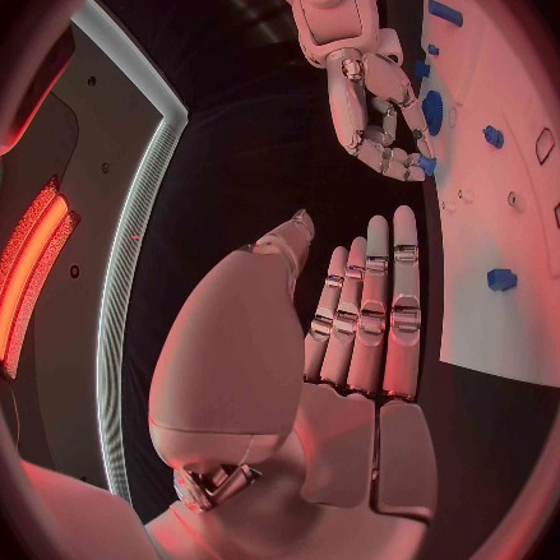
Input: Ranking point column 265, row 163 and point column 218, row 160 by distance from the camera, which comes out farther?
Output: Point column 218, row 160.
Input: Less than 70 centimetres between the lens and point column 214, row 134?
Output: No.
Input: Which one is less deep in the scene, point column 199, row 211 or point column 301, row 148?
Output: Point column 301, row 148.
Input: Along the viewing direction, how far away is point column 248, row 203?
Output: 81 centimetres.
